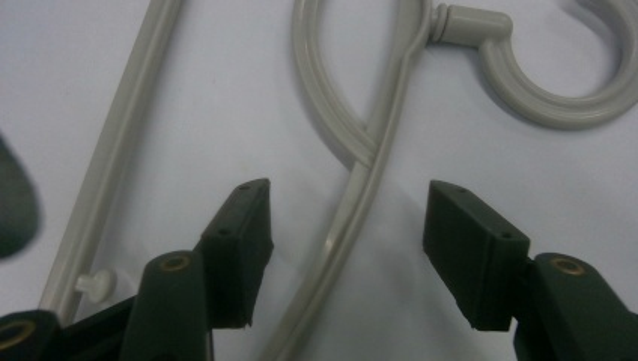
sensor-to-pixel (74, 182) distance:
4.7 inches
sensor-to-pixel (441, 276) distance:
3.3 inches
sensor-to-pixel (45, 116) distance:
5.0 inches
